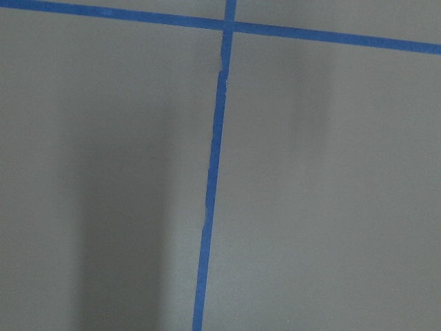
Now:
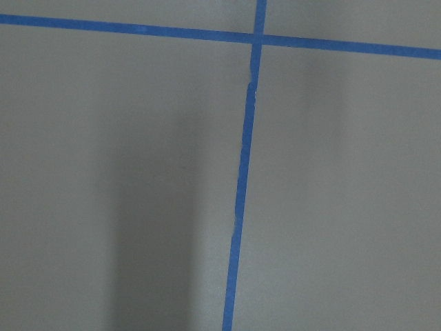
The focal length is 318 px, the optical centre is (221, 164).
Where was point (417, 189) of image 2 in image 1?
[386, 180]
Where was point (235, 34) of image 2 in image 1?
[205, 20]
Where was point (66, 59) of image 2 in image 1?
[25, 43]
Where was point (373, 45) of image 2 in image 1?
[345, 35]
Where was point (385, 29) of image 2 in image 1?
[357, 19]
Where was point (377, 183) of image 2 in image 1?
[348, 173]
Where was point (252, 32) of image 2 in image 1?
[223, 18]
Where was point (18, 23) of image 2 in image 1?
out of view
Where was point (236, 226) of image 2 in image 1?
[206, 218]
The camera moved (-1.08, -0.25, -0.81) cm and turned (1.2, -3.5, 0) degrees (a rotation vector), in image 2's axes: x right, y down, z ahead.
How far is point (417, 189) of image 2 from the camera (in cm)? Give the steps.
Match in image 1: (386, 180)
Lens distortion: small
With the camera's turn undone = (386, 180) rotated by (-1.2, 3.5, 0) degrees = (412, 187)
Shift in x = 412 - 417 = -5 px, too small to triangulate
Depth by eye ≈ 32.6 cm
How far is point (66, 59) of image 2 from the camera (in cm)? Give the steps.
Match in image 1: (25, 43)
Lens distortion: small
With the camera's turn undone = (25, 43) rotated by (-1.2, 3.5, 0) degrees = (52, 55)
Shift in x = 52 - 66 = -14 px
Pixels from centre = 52 - 221 = -169 px
Depth = (focal length × move right - pixels from centre × move ahead) / shift = (318 × (-1.08) - (-169) × (-0.81)) / (-14) = (-343.44 - 136.89) / (-14) = -480.33 / (-14) = 34.3 cm
